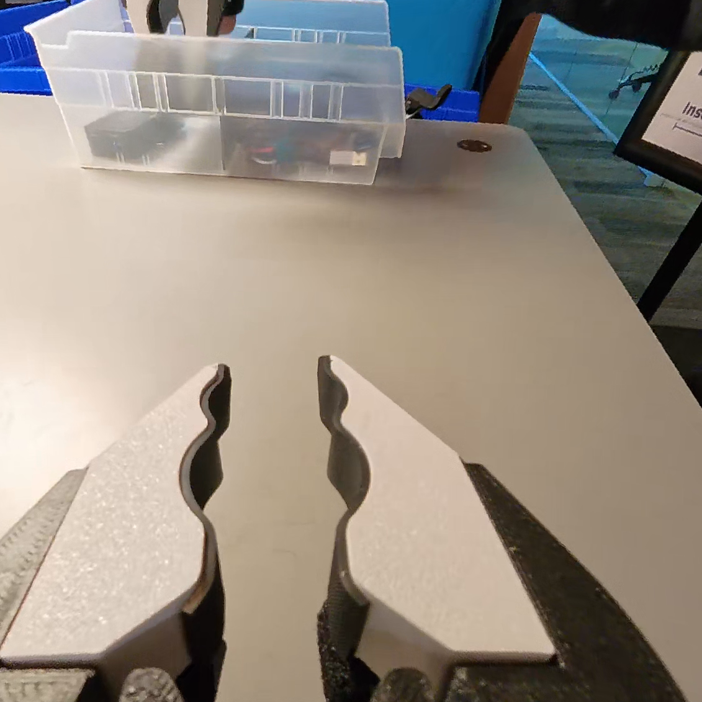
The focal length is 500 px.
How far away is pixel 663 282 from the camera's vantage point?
0.752m

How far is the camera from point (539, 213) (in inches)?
18.17

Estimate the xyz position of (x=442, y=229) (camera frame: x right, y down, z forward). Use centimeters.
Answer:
(6.3, -8.8, 42.1)

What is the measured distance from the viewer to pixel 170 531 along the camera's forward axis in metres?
0.074

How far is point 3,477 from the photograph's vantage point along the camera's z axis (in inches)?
7.54

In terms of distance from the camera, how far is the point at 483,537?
0.080 m

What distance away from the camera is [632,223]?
2642 mm

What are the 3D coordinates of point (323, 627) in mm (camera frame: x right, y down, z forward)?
(-11, 99, 166)

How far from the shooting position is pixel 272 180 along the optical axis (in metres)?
0.465

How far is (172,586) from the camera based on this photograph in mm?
65

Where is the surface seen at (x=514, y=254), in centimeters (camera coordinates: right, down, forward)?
(11.1, -6.4, 40.0)

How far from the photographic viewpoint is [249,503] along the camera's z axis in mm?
201
